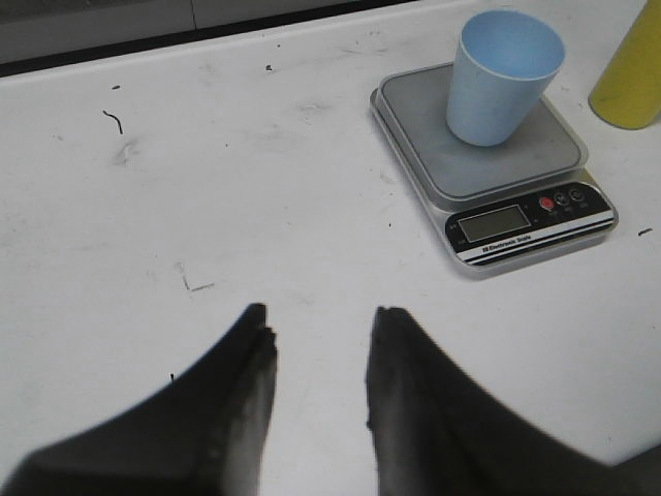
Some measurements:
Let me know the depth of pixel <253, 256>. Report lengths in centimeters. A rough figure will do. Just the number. 39
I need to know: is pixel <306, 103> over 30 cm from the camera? Yes.
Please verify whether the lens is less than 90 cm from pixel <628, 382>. Yes.
